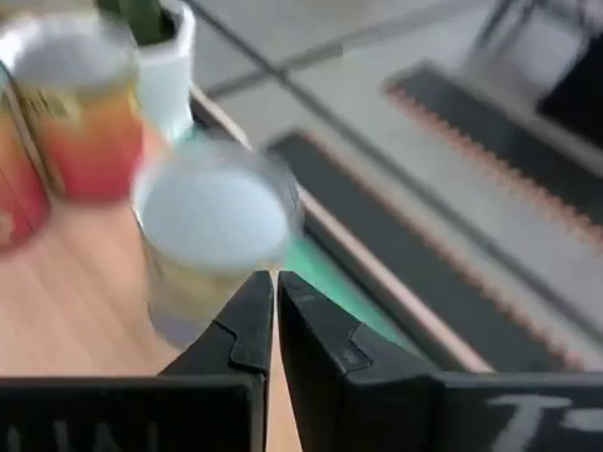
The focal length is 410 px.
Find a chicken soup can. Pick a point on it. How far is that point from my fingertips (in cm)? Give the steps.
Where the fingertips would meet: pixel (283, 292), depth ≈ 10.9 cm
Chicken soup can: pixel (214, 195), depth ≈ 16.9 cm
Forward = object depth − fingertip depth = 16.9 − 10.9 = 6.0 cm
Right of the fingertips ≈ -2.3 cm
Down from the fingertips ≈ -3.0 cm
Distance = √(forward² + right² + down²) = √(6.0² + (-2.3)² + (-3.0)²) = 7.1 cm
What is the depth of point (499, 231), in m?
1.63
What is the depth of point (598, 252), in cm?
161.4
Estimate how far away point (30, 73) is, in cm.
19.6
